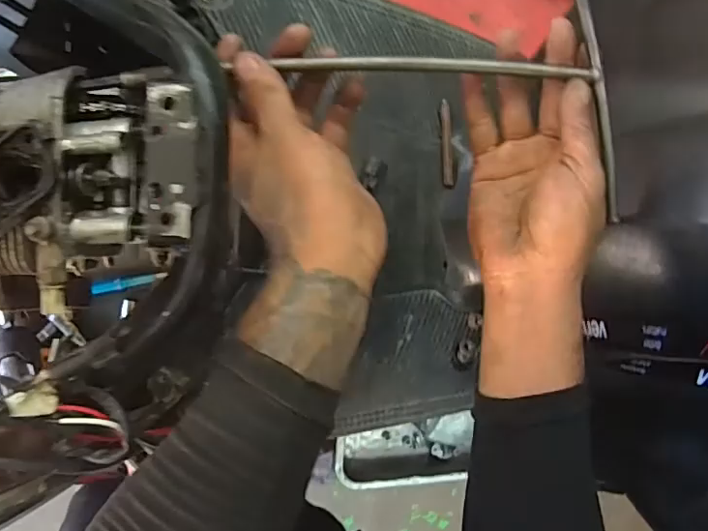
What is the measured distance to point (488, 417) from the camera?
34.4 centimetres

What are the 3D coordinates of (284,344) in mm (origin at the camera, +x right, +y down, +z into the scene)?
(-34, 39, 291)

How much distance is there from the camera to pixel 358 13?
51.0cm

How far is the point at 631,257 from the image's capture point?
1.302 ft

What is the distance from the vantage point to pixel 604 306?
1.445 ft

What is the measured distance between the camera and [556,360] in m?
0.324

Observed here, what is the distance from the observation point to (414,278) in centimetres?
54.4

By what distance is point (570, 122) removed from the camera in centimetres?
32.8

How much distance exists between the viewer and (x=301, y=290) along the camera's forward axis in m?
0.295

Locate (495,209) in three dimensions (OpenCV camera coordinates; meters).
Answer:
(0.084, -0.033, 0.344)

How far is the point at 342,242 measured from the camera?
0.981ft

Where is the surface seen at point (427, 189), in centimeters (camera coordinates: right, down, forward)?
(7.0, -7.0, 54.4)
